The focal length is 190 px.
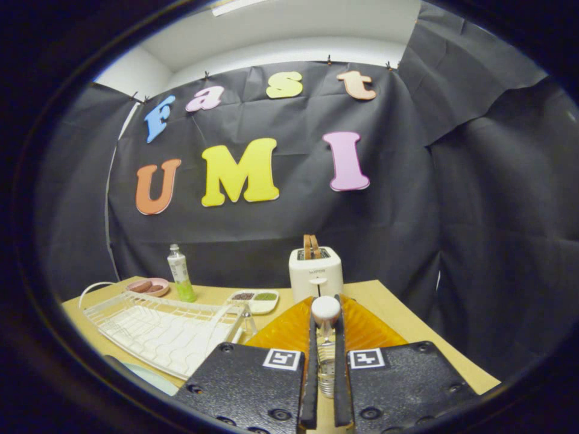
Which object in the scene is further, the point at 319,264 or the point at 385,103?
the point at 385,103

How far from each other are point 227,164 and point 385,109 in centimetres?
80.6

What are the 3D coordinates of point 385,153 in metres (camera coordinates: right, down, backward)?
(0.412, -0.332, -0.742)

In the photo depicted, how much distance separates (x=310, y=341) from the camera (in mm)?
81

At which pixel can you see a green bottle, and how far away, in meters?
[181,275], 0.525 meters

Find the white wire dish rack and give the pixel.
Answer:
(165, 329)

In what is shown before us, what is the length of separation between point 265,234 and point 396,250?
1.783ft

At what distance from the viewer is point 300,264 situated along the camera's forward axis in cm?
40.4

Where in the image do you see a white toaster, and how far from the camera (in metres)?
[315,275], 0.380 metres

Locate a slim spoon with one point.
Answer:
[325,308]

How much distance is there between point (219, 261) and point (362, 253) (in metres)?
0.597

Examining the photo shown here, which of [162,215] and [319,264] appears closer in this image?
[319,264]

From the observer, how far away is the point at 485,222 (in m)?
0.384

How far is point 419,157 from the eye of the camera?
695mm

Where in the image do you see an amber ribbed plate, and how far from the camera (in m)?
(286, 331), 0.092 m

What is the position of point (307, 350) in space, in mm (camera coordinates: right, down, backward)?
(5, 74, -73)

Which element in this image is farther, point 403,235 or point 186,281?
point 403,235

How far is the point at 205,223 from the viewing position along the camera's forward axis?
786 millimetres

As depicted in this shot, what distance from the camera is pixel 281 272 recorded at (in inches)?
29.39

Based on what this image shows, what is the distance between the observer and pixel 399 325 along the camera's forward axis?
290 mm

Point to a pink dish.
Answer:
[148, 287]

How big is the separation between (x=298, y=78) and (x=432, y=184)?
96.5 cm

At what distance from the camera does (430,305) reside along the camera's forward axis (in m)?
0.653
